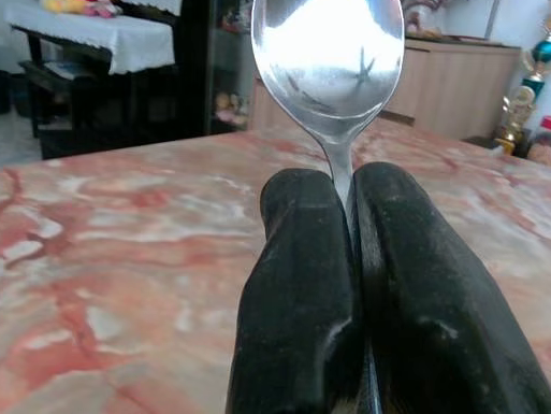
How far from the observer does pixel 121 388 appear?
9.50 inches

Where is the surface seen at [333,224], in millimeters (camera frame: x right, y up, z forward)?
(10, -3, 72)

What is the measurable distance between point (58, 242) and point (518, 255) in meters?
0.43

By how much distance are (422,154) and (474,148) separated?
0.480 feet

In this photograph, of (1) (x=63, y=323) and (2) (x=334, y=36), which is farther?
(1) (x=63, y=323)

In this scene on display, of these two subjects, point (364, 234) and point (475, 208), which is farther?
point (475, 208)

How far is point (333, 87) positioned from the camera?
4.32 inches

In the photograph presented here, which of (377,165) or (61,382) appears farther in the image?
(61,382)

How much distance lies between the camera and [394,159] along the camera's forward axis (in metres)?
0.68

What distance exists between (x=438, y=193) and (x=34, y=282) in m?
0.47

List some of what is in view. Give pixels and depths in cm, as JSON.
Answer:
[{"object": "spoon", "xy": [329, 29], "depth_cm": 11.0}]

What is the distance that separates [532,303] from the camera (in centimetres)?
36.1

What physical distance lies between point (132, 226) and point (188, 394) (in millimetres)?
198

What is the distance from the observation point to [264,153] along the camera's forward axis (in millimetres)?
639

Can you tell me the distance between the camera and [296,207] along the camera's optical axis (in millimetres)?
76

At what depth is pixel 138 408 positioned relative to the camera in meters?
0.23

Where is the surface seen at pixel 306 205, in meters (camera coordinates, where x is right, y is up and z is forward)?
(0.005, 0.000, 0.076)

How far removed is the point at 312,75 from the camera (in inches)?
4.33
